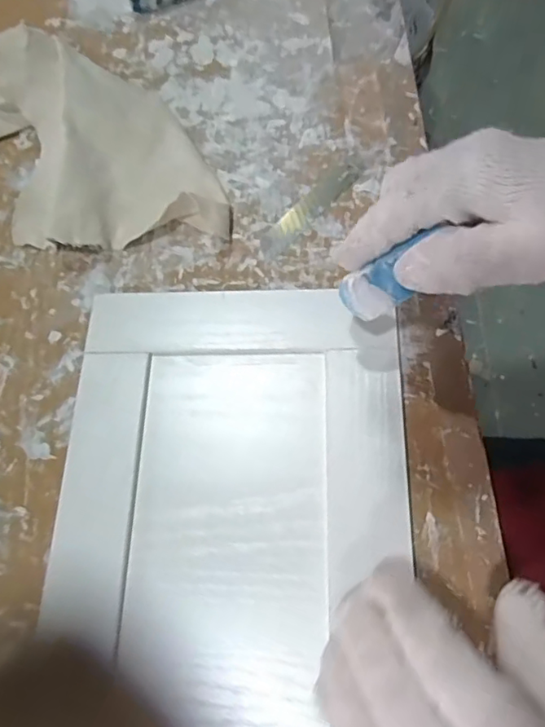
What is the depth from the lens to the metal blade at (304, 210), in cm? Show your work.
Edge pixels: (264, 253), (354, 163)
True size across the line of sight ≈ 8.3 cm
Size in pixels = √((354 − 264)² + (253 − 163)²) = 127 px
Focal length ≈ 560 px
Distance from the camera = focal length × true size / size in pixels = 560 × 8.3 / 127 = 36.6 cm
